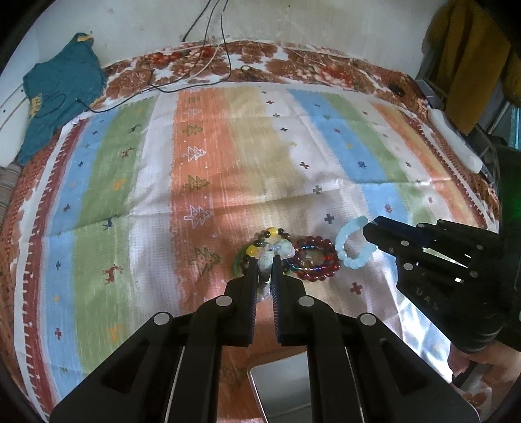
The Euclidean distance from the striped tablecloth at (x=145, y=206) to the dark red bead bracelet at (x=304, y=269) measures 248 millimeters.
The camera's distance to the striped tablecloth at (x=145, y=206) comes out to 263 millimeters.
